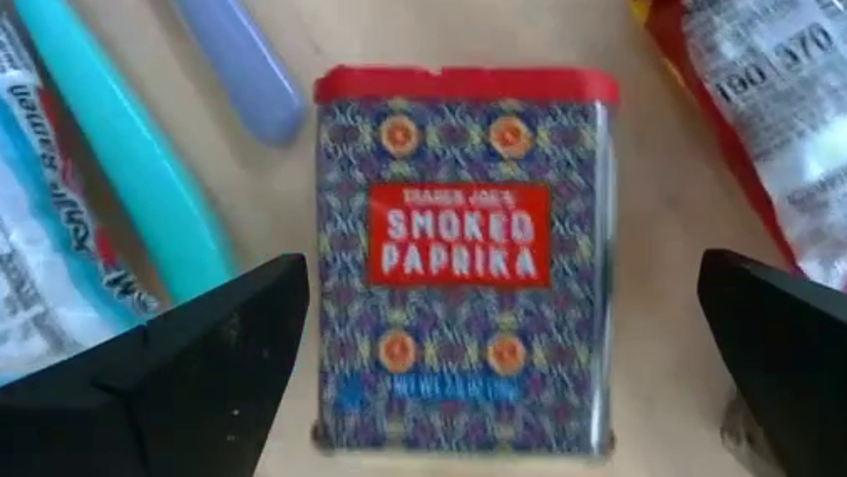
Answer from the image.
In this image, the closer of the smoked paprika tin at (466, 280) and the teal utensil handle at (102, 128) to the gripper's fingertips is the smoked paprika tin.
Direction to move the gripper sideways, away from the lavender utensil handle at (210, 9): right.
In image terms, the vertical direction the smoked paprika tin at (466, 280) must move to reach the lavender utensil handle at (210, 9) is up.
